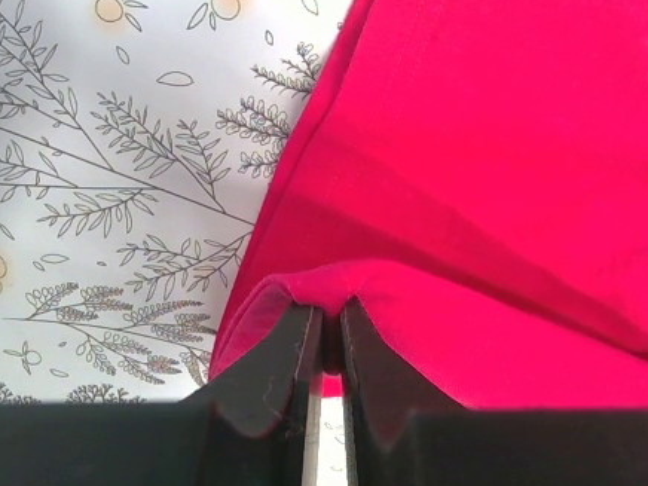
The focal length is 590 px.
Q1. What is the Euclidean distance between point x=608, y=234 and point x=292, y=402?
1. 16.9 centimetres 2. 10.8 centimetres
A1. 1

Q2. Tell me if point x=503, y=196 is farther away than point x=292, y=402.
1. Yes 2. No
A2. 1

Q3. Depth to point x=608, y=234, please.
1. 119.6 centimetres 2. 21.2 centimetres 3. 67.2 centimetres 4. 37.8 centimetres
A3. 2

Q4. Compute the depth of point x=553, y=342 in camera coordinates.
1. 5.5 centimetres 2. 21.9 centimetres 3. 10.9 centimetres
A4. 2

